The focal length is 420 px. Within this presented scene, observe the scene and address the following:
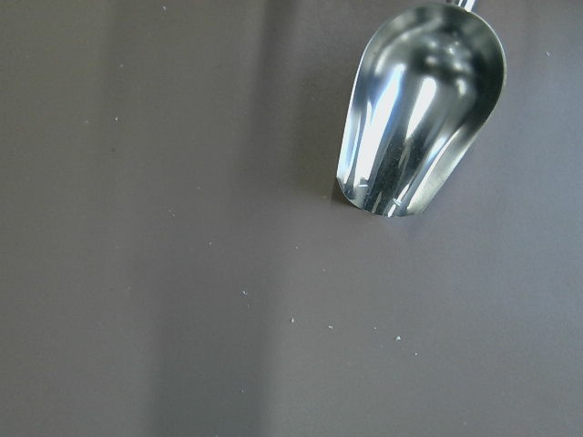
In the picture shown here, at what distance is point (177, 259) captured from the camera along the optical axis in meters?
0.33

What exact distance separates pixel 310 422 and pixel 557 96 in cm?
31.0

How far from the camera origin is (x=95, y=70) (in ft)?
1.08

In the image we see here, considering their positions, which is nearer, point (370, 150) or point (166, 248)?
point (370, 150)

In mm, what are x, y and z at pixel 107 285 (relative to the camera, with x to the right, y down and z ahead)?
(-144, 53, 326)

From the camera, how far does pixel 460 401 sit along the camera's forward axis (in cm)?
31.6

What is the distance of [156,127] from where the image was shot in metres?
0.33

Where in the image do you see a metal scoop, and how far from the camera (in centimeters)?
[420,108], 30.1 centimeters

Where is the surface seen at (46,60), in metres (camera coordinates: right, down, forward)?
(-0.194, -0.124, 0.331)

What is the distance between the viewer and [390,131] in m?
0.30

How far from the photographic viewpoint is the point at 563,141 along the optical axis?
31.7cm

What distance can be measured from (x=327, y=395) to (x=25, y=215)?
272mm

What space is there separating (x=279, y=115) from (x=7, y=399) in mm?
306

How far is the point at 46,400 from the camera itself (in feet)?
1.07

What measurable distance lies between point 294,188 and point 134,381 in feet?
0.63

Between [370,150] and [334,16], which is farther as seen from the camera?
[334,16]

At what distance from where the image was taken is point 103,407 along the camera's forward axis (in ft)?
1.06
